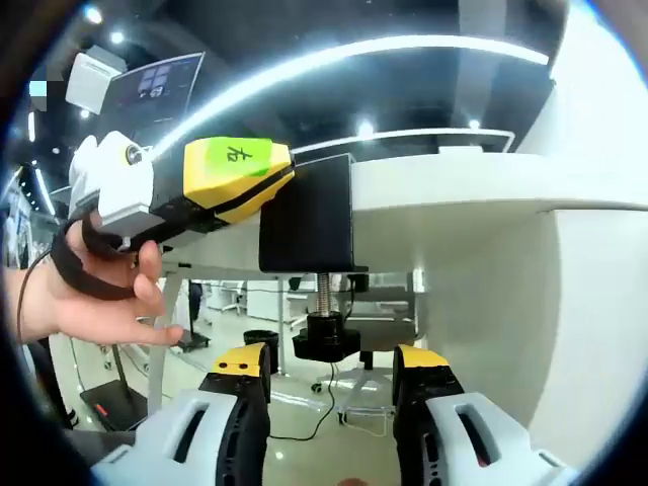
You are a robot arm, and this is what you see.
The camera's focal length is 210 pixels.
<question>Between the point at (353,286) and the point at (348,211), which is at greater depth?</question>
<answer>The point at (353,286).</answer>
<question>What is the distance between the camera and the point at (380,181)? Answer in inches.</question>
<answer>~3.5 inches.</answer>
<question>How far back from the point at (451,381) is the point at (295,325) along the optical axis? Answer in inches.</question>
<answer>~82.8 inches.</answer>
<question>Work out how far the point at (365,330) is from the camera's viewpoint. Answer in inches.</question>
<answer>~39.0 inches.</answer>
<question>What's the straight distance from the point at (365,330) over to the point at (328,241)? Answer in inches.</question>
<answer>~39.8 inches.</answer>
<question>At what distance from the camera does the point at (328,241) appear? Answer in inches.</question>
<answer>~3.5 inches.</answer>
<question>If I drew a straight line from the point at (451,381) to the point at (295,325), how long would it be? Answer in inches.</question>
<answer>~90.9 inches.</answer>
